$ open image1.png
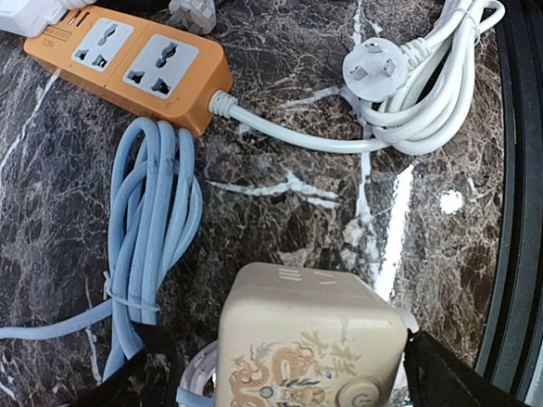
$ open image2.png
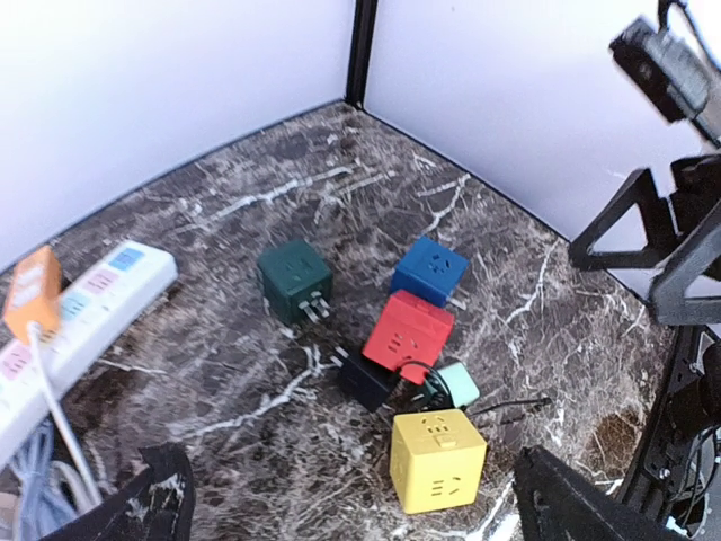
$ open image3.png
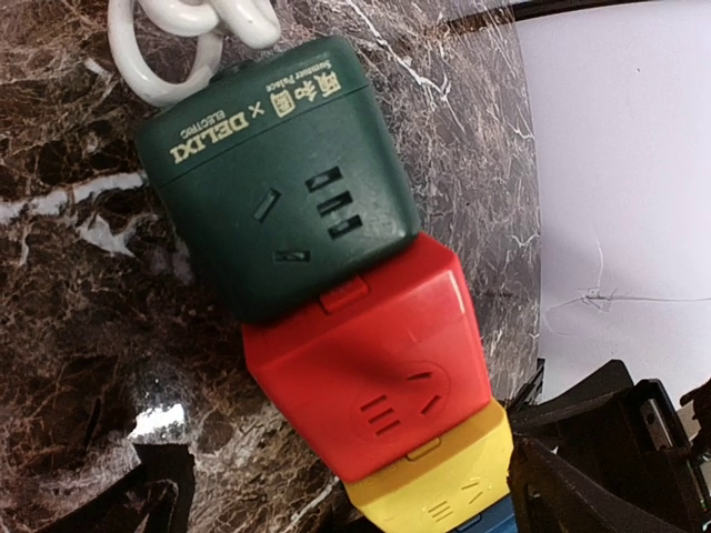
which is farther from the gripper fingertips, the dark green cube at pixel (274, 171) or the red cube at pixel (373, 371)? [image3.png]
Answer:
the dark green cube
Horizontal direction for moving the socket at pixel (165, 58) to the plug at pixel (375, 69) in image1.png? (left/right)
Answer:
right
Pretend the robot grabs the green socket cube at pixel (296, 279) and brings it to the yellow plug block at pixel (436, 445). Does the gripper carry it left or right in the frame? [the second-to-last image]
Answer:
right
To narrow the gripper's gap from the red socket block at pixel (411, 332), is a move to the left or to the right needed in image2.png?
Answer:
right
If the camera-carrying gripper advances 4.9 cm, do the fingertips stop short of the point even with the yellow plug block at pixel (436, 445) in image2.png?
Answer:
yes
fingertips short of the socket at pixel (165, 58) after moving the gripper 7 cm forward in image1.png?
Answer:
yes
